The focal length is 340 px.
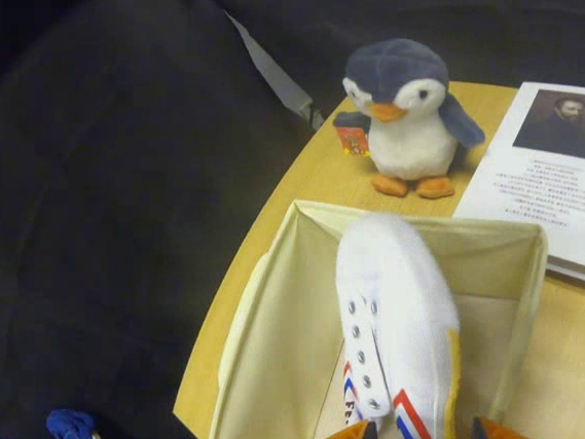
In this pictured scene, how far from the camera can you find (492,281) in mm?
243

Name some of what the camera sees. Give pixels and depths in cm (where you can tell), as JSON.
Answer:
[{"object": "white shoe", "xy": [401, 341]}, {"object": "plush penguin", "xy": [405, 115], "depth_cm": 30.8}, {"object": "open storage box", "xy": [269, 362], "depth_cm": 27.2}]

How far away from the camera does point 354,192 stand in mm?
494

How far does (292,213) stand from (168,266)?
69.8 centimetres

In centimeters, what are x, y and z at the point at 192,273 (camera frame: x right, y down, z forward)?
(-29.1, 15.6, 92.9)

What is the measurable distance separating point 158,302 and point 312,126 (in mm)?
746

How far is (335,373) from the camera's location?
1.125 ft

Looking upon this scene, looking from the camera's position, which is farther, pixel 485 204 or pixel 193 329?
pixel 193 329

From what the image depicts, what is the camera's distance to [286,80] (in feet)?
3.331

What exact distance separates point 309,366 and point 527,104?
0.436m

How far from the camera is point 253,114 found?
939 millimetres

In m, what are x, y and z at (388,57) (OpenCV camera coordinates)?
(0.068, -0.179, 0.277)

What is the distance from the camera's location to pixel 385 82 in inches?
11.20

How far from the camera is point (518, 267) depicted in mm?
202

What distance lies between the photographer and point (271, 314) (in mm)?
274

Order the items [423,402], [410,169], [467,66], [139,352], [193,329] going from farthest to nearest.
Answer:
[193,329] → [139,352] → [467,66] → [410,169] → [423,402]

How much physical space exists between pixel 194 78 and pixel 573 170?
33.35 inches

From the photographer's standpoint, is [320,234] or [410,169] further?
[410,169]
